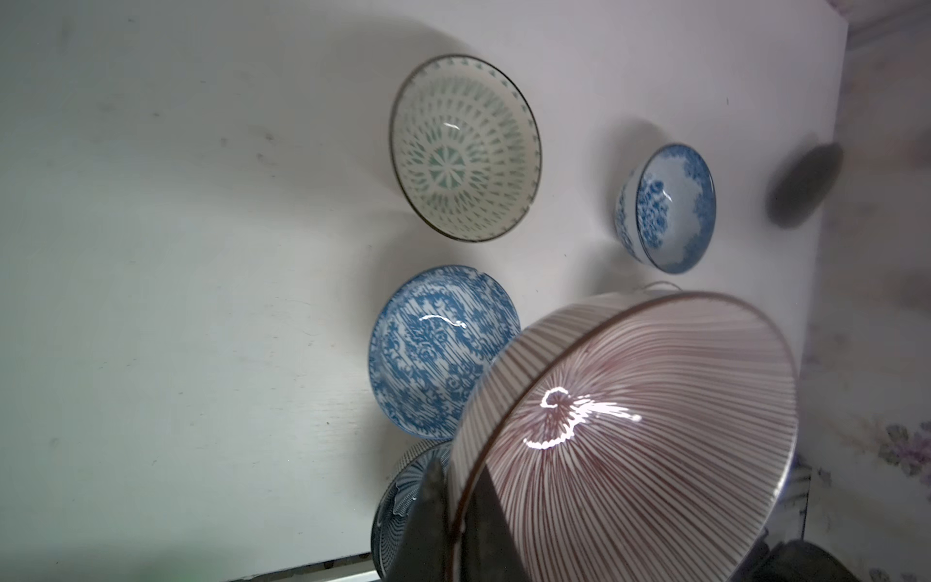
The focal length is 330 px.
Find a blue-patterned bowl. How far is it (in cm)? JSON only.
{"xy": [447, 322], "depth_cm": 28.2}
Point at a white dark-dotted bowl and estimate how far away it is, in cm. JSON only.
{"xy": [463, 126], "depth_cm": 26.9}
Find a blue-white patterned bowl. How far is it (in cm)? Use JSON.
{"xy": [667, 207], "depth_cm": 36.6}
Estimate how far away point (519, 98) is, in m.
0.24
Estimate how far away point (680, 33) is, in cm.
38.3
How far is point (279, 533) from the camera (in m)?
0.25
